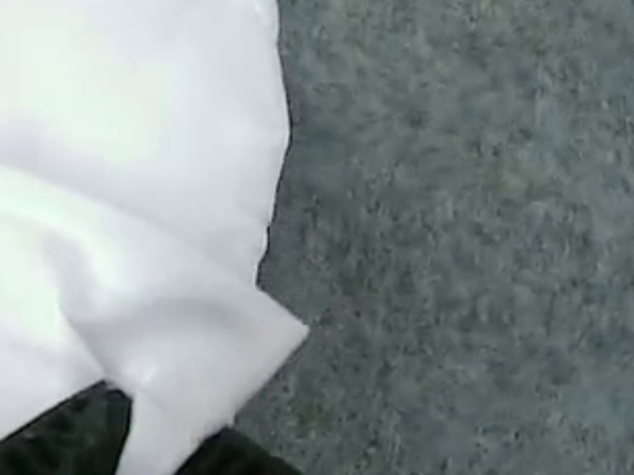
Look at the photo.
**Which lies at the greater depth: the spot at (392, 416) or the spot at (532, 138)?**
The spot at (532, 138)

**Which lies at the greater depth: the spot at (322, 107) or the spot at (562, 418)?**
The spot at (562, 418)

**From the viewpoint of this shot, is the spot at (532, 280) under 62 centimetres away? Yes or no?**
Yes

